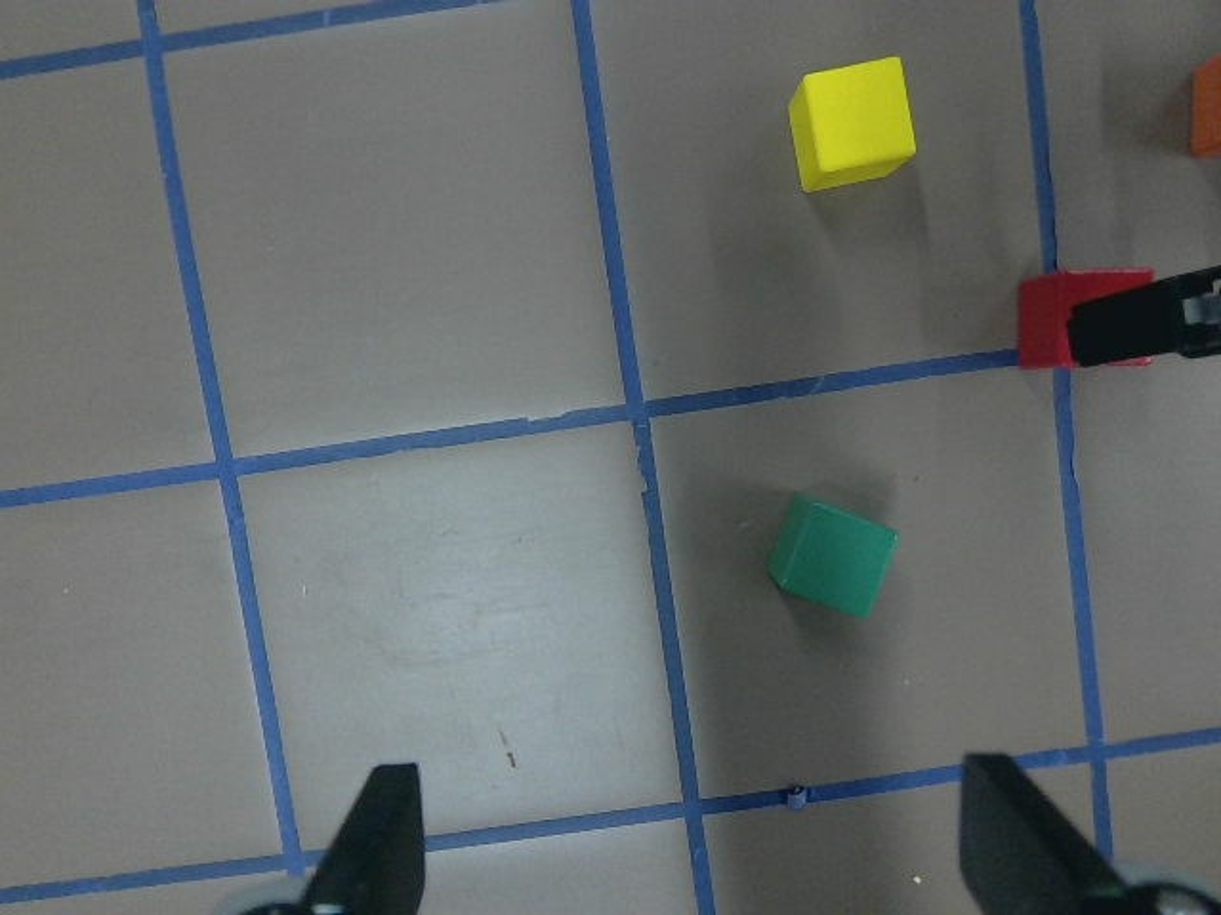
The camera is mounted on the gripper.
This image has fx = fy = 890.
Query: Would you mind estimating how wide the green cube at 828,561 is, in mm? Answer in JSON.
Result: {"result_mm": 56}
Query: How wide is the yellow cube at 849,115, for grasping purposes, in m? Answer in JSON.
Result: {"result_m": 0.058}
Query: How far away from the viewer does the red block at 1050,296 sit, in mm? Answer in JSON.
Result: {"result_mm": 464}
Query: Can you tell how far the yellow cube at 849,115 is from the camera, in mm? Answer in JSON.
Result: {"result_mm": 442}
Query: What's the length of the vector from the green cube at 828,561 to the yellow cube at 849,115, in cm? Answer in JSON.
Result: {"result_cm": 22.5}
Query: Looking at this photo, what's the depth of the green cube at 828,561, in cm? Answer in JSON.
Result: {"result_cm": 46.3}
